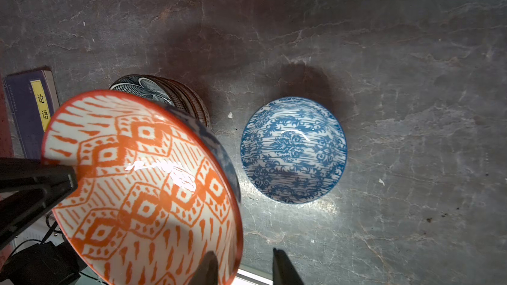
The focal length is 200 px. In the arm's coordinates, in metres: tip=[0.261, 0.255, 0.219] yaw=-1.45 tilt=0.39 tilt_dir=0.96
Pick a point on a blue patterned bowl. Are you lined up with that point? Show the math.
Blue patterned bowl: at (294, 148)
Spot straight below the gripper: (243, 263)
Error right in the image ≈ 0.011 m
Error up in the image ≈ 0.012 m
Image right, in the arm's axes = (cos(yaw), sin(yaw)) = (cos(-1.45), sin(-1.45)) = (0.121, -0.993)
Image up, in the arm's axes = (-sin(yaw), cos(yaw)) = (0.993, 0.121)
Move = error right × image right + error up × image up = 0.011 × (0.121, -0.993) + 0.012 × (0.993, 0.121) = (0.013, -0.009) m
Goal = tip + move = (0.261, 0.255) + (0.013, -0.009) = (0.274, 0.246) m
Length of the move = √(0.013² + (-0.009)²) = 0.016 m
Lined up (within 0.02 m)? 0.016 < 0.02, so yes
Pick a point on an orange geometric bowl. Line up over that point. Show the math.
Orange geometric bowl: at (150, 210)
Spot straight below the gripper: (243, 263)
Error right in the image ≈ -0.082 m
Error up in the image ≈ -0.005 m, after correcting for the viewing angle (in raw pixels, the point is above the landing spot)
Image right, in the arm's axes = (cos(yaw), sin(yaw)) = (cos(-1.45), sin(-1.45)) = (0.121, -0.993)
Image up, in the arm's axes = (-sin(yaw), cos(yaw)) = (0.993, 0.121)
Move = error right × image right + error up × image up = -0.082 × (0.121, -0.993) + (-0.005) × (0.993, 0.121) = (-0.015, 0.081) m
Goal = tip + move = (0.261, 0.255) + (-0.015, 0.081) = (0.246, 0.336) m
Length of the move = √((-0.015)² + 0.081²) = 0.082 m
Lined up before the move (within 0.02 m)? 0.082 ≥ 0.02, so no
